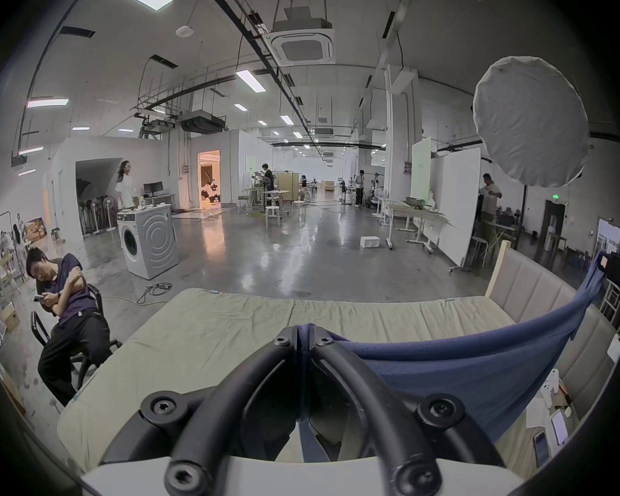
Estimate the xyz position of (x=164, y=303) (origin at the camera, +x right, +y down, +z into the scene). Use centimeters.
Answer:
(-141.0, 55.4, 148.8)

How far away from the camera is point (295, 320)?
0.853 metres

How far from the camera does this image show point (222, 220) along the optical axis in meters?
4.961

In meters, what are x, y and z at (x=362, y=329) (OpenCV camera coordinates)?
(0.234, 0.360, 0.797)

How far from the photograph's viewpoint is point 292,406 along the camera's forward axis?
78 millimetres

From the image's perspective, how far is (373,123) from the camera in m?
5.763

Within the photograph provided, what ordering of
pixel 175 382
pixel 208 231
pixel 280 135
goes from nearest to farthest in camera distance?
1. pixel 175 382
2. pixel 208 231
3. pixel 280 135

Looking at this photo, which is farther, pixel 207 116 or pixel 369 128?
pixel 369 128

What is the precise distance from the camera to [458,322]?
764 millimetres

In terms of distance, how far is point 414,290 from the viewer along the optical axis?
1965 millimetres

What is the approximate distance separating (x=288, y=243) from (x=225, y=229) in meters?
1.773

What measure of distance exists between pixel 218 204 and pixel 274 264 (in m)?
5.507

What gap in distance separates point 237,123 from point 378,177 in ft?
18.969

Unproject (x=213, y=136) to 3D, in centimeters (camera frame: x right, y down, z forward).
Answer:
(-356.9, -412.4, 584.3)

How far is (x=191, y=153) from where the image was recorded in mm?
6030

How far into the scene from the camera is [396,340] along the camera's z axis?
0.716 meters

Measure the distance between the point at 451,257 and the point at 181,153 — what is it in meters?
8.437

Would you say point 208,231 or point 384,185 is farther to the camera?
point 384,185

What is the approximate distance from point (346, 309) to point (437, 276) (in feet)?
6.576

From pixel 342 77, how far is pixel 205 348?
23.723ft

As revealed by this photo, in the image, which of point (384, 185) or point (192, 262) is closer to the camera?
point (192, 262)

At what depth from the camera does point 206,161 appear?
20.634 feet

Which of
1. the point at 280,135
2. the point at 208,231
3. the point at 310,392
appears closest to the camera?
the point at 310,392
